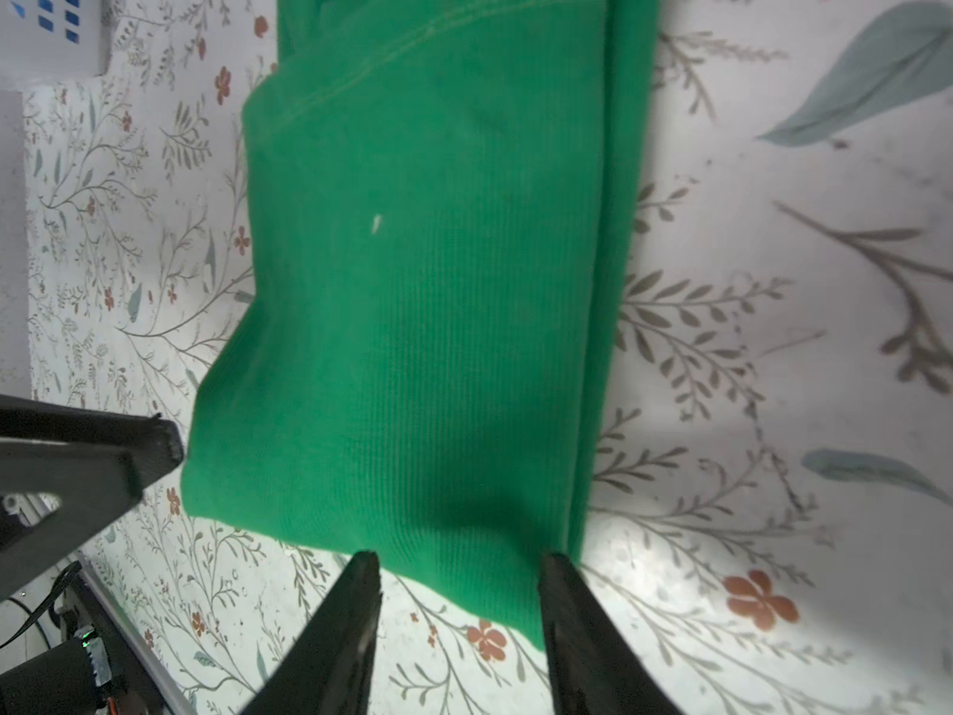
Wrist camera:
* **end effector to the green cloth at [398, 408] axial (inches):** 1.1
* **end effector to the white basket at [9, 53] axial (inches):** 9.5
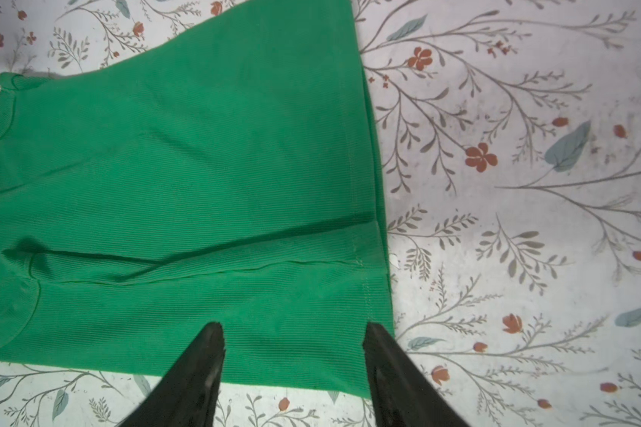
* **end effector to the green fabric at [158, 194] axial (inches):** 5.3
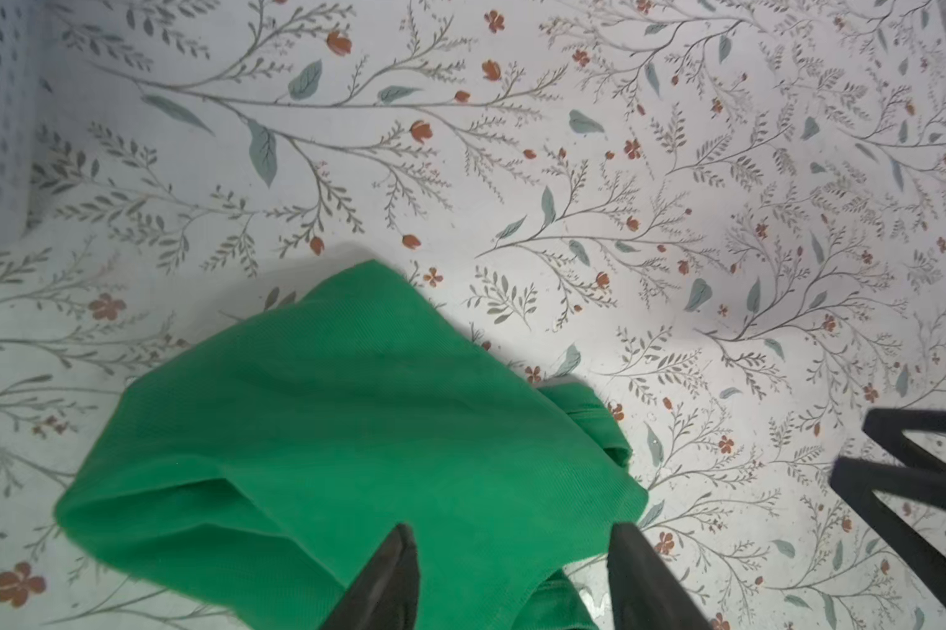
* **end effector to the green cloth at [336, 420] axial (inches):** 3.8
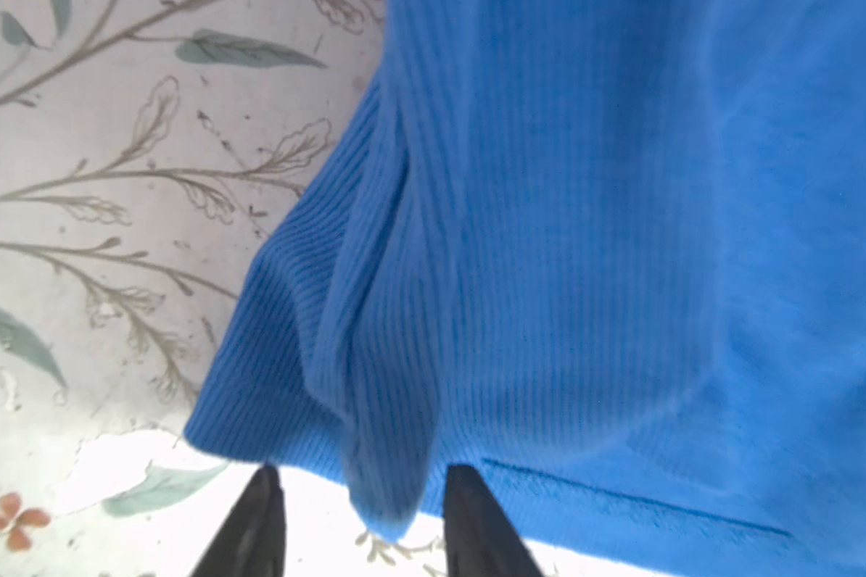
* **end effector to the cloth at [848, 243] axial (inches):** 0.9
